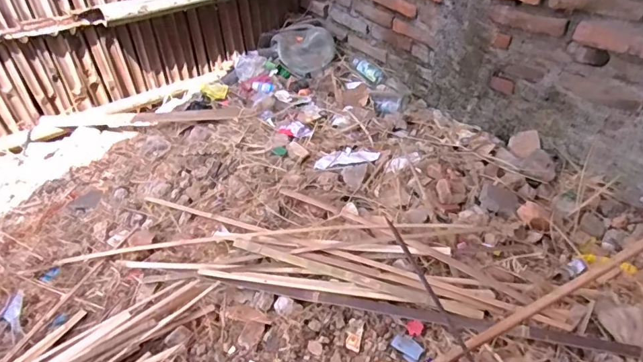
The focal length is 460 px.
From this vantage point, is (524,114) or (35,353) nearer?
(35,353)

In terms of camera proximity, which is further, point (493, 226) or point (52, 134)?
point (52, 134)

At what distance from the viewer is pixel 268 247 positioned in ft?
3.528

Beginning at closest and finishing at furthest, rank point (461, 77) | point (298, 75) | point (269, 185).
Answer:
point (269, 185)
point (461, 77)
point (298, 75)

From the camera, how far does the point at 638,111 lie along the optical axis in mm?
1132

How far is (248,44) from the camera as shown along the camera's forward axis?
5.931ft

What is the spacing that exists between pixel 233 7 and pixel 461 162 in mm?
1007

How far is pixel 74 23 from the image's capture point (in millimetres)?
1381

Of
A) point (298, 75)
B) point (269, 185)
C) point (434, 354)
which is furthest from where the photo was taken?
point (298, 75)

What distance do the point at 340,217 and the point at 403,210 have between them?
16.4 centimetres

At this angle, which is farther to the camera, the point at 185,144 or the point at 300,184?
the point at 185,144

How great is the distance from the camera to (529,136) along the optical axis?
1325 millimetres

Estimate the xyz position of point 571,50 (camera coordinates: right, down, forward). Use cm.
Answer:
(65.8, -34.1, 120.0)

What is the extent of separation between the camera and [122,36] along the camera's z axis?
151.4 cm

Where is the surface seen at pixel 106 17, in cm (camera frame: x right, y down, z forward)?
(-63.9, -48.5, 141.5)

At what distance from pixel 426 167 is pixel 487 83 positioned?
34.7cm

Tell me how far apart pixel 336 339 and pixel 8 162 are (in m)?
1.093

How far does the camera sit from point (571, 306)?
0.909m

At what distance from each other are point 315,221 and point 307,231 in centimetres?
3.9

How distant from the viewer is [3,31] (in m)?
1.319

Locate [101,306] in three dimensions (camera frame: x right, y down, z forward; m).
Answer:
(-0.493, 0.284, 1.048)

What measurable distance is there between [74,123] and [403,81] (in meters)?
1.090

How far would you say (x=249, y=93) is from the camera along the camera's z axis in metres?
1.642
